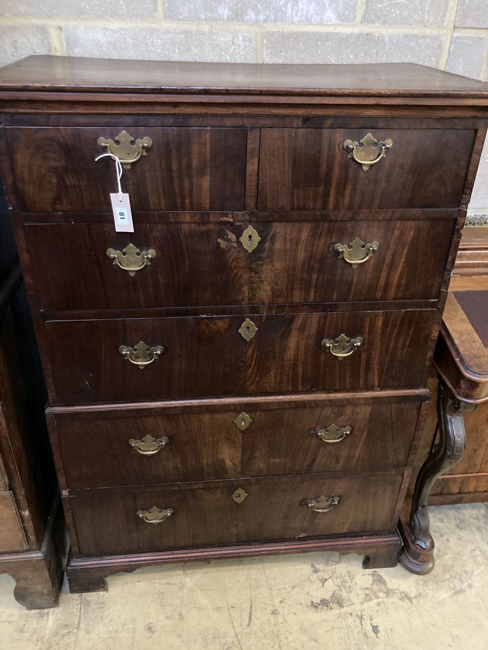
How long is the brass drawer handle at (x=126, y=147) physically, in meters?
0.1 m
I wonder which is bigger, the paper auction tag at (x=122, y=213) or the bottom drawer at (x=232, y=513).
The bottom drawer
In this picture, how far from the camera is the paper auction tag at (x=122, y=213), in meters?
1.5 m
